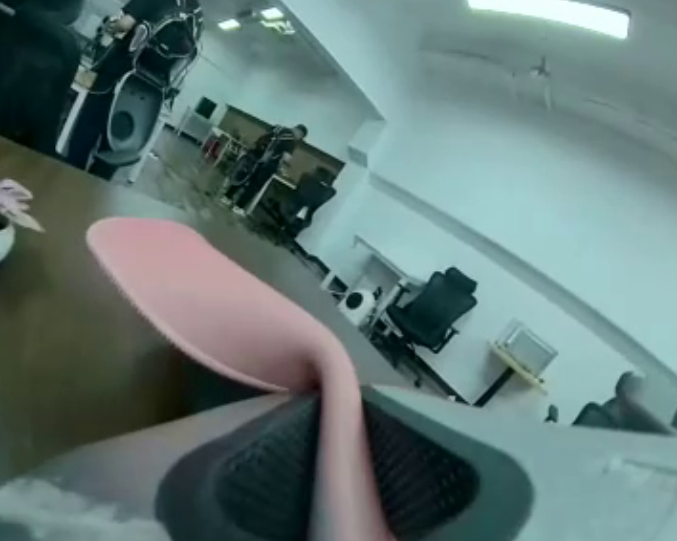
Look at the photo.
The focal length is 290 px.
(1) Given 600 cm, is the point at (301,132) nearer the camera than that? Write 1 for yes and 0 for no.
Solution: 1
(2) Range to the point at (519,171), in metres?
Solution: 2.476 m
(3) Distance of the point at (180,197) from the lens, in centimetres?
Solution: 278.9 cm
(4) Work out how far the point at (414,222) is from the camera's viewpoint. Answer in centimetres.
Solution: 313.4 cm
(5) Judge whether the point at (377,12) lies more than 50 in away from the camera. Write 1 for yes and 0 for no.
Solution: 1
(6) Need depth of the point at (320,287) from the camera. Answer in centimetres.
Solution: 72.9 cm
